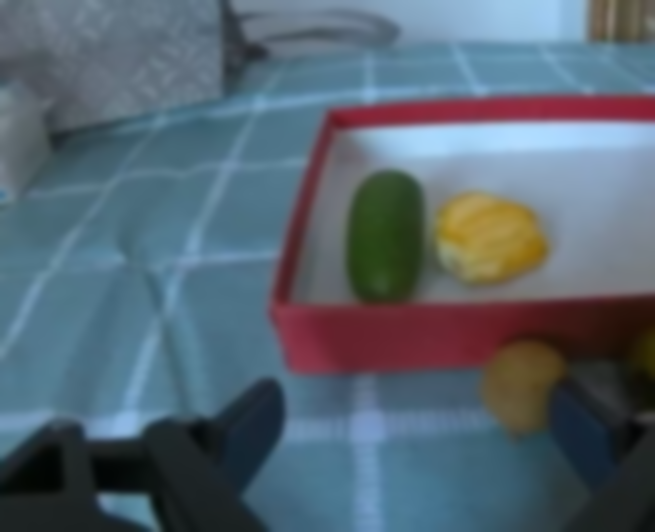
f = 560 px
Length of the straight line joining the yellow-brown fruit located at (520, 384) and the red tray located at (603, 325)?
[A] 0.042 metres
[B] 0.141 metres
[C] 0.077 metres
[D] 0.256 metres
[A] 0.042 metres
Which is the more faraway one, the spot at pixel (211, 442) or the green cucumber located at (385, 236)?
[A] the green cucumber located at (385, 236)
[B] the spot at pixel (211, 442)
[A] the green cucumber located at (385, 236)
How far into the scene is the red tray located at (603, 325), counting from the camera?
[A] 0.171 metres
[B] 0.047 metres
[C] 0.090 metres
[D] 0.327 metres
[A] 0.171 metres
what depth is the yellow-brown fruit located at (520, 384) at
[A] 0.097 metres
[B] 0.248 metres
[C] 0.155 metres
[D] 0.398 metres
[C] 0.155 metres
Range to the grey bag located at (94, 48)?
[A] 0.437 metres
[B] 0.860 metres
[A] 0.437 metres
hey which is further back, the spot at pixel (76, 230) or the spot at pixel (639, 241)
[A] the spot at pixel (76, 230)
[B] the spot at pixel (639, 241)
[A] the spot at pixel (76, 230)
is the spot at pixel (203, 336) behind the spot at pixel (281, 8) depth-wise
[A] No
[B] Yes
[A] No
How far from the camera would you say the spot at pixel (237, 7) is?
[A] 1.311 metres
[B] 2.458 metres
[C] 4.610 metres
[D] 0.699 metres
[D] 0.699 metres
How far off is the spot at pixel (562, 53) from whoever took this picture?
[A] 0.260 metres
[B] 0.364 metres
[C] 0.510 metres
[C] 0.510 metres
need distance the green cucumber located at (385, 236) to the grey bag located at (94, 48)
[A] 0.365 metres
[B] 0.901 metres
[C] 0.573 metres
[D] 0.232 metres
[A] 0.365 metres
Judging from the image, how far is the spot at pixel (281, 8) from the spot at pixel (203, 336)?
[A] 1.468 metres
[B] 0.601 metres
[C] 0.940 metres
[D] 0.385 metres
[B] 0.601 metres
